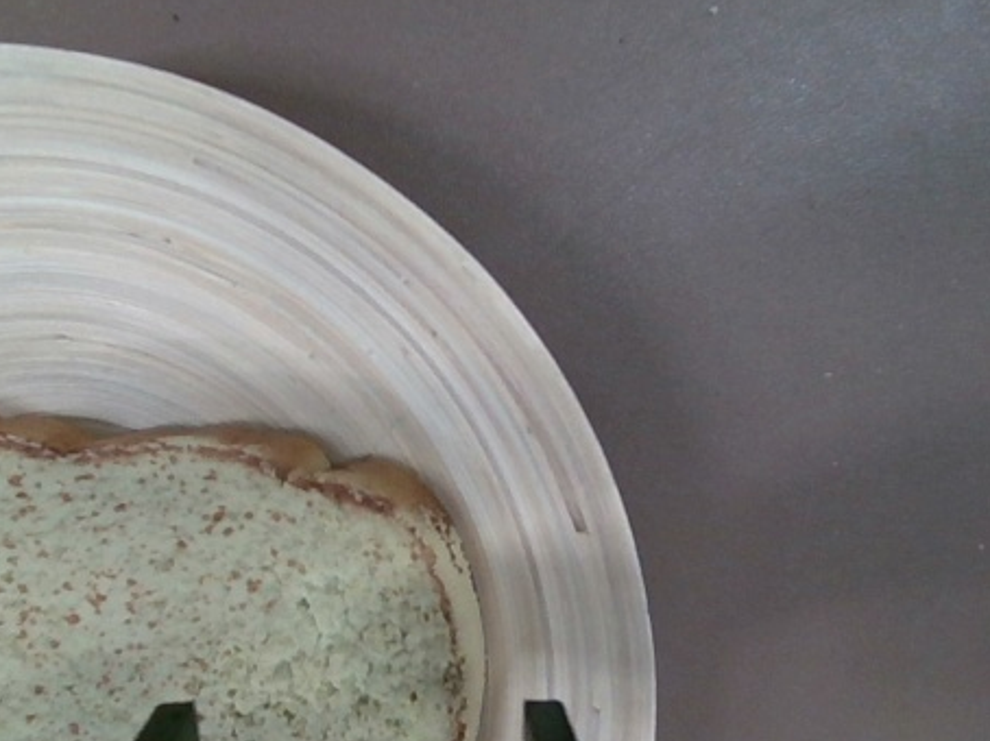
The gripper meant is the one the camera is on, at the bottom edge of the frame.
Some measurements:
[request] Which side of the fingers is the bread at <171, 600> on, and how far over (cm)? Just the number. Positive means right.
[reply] -4.9
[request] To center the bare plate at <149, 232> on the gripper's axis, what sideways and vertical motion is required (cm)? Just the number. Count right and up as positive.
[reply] (-5.1, 10.2)
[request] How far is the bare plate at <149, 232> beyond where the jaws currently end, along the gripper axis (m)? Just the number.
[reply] 0.045
